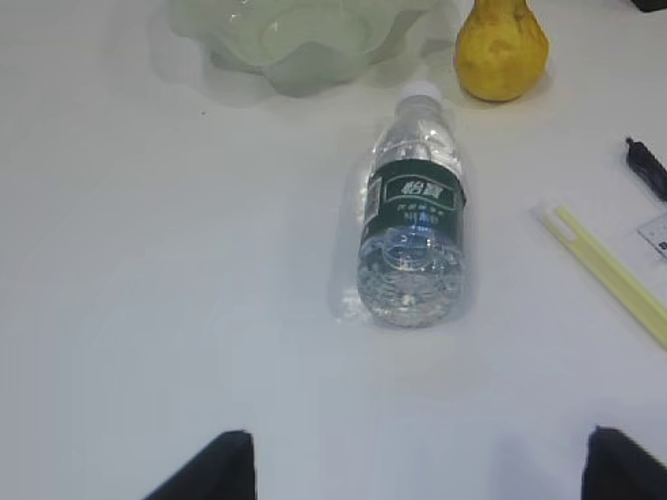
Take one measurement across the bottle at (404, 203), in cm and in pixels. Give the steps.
Real span ≈ 5.6 cm
Endpoints: (367, 201), (463, 208)
Span in the image = sqrt((463 - 367)^2 + (208 - 201)^2) = 96 px
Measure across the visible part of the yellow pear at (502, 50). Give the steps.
Real span ≈ 6.6 cm
Endpoints: (456, 50), (548, 50)
Span in the image = 548 - 456 = 92 px
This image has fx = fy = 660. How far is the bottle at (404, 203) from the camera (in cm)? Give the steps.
Depth = focal length * real span / span in the image = 660 * 5.6 / 96 = 38.5 cm
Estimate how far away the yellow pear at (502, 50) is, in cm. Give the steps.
Depth = focal length * real span / span in the image = 660 * 6.6 / 92 = 47.3 cm
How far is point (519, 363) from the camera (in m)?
0.379
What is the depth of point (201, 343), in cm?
39.2
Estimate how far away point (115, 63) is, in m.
0.547
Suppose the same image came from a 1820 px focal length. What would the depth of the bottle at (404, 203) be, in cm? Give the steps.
Depth = focal length * real span / span in the image = 1820 * 5.6 / 96 = 106.2 cm
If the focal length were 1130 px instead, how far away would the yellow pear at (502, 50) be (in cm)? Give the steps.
Depth = focal length * real span / span in the image = 1130 * 6.6 / 92 = 81.1 cm
